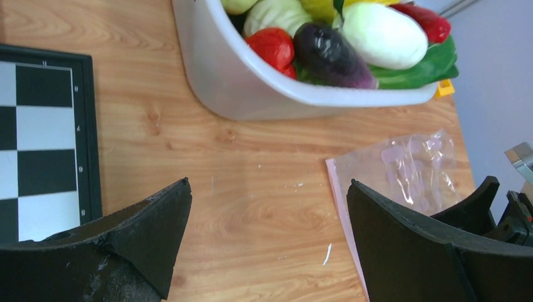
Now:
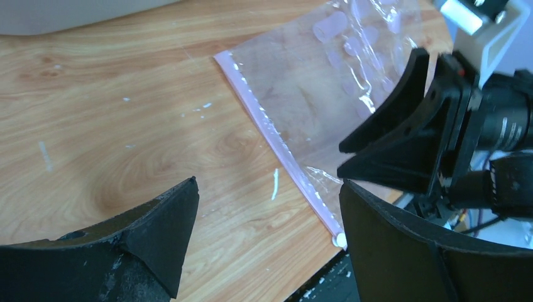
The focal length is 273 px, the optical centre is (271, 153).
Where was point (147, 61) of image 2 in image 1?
[276, 147]
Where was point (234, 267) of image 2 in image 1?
out of view
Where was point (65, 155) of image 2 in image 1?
[220, 189]
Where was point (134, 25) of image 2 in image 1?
[275, 124]
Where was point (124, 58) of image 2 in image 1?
[265, 142]
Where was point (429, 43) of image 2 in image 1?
[456, 185]
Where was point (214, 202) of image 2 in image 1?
[286, 252]
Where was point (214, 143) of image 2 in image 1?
[298, 210]
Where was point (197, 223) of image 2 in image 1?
[274, 262]
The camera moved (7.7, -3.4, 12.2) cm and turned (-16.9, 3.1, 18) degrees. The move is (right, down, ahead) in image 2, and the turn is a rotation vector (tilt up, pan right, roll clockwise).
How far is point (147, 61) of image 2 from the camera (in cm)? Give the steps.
Match in image 1: (276, 147)
Lens distortion: small
Corrected for the turn = (276, 147) rotated by (16.9, -3.1, -18) degrees = (246, 66)
Parallax in x = 246 - 147 = 99 px
Pixels from centre = 246 - 271 = -25 px
Depth = (focal length * move right - pixels from centre * move ahead) / parallax = (273 * 7.7 - (-25) * 12.2) / 99 = (2102.1 - (-305)) / 99 = 2407.1 / 99 = 24.3 cm
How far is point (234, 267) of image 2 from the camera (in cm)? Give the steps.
Match in image 1: out of view, so can't triangulate
Estimated depth ≈ 25.4 cm
